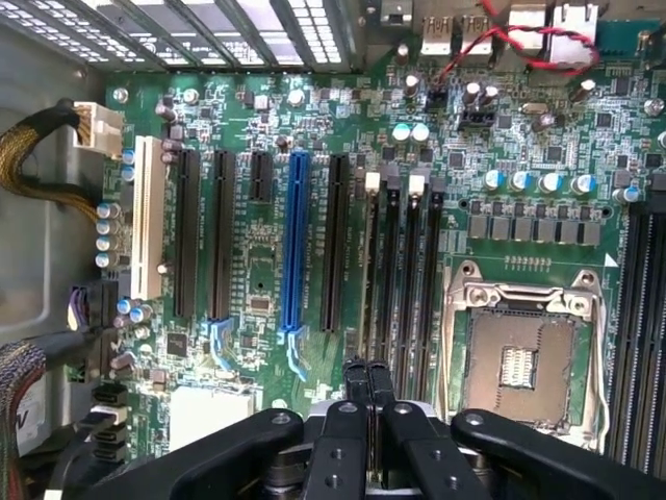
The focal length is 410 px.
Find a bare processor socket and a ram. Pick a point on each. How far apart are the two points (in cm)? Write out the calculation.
Bare processor socket: pixel (519, 359), depth ≈ 20.3 cm
Ram: pixel (372, 266), depth ≈ 21.0 cm
Gap in the image plane ≈ 8.7 cm
Depth gap = 21.0 - 20.3 = 0.7 cm
Total distance = √(gap in the image plane² + depth gap²) = √(8.7² + 0.7²) = 8.7 cm
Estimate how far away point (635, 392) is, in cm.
19.5
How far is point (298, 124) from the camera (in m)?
0.214
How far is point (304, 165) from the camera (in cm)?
20.6
